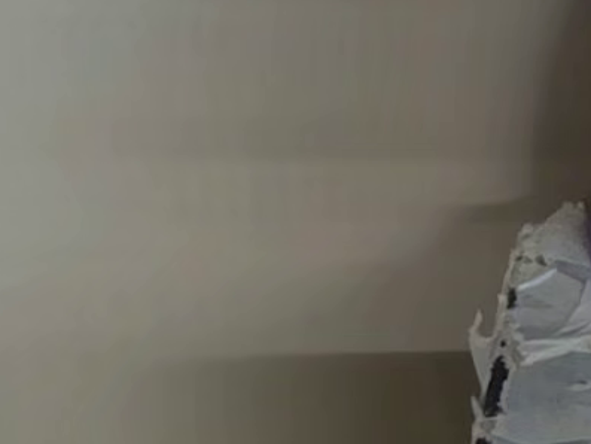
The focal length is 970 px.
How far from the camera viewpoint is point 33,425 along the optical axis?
0.492 ft

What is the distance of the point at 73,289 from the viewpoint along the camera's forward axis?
140mm

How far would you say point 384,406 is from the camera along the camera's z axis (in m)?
0.144

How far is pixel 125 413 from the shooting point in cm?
14.7

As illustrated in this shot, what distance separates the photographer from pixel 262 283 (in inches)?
5.41

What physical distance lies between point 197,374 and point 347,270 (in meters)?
0.027

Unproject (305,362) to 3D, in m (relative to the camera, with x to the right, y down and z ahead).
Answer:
(0.002, 0.020, 0.142)

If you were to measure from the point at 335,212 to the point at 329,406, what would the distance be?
31 mm

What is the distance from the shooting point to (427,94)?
12.8 cm

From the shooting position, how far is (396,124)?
0.424 feet

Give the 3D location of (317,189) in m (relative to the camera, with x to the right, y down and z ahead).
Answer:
(0.003, -0.004, 0.132)

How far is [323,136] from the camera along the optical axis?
130 mm

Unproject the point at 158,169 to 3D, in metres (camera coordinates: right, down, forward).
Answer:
(-0.017, -0.006, 0.132)

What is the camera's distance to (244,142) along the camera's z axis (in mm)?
130
